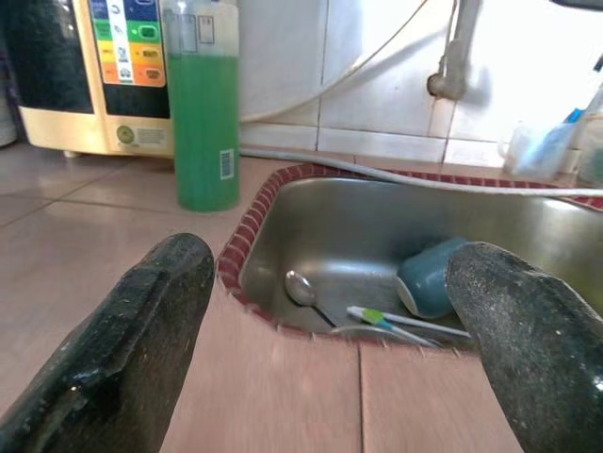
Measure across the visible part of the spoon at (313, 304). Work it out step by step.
Real size ≈ 8.9 cm
Endpoints: (286, 276), (335, 326)
Size in the image = √((335 − 286)² + (326 − 276)²) = 70 px
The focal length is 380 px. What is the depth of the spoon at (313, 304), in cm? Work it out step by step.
Depth = focal length × real size / size in the image = 380 × 8.9 / 70 = 48.3 cm
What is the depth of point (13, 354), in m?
0.186
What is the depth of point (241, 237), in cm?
31.8
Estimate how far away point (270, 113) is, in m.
0.557
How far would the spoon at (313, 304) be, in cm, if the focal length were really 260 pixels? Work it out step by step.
Depth = focal length × real size / size in the image = 260 × 8.9 / 70 = 33.1 cm
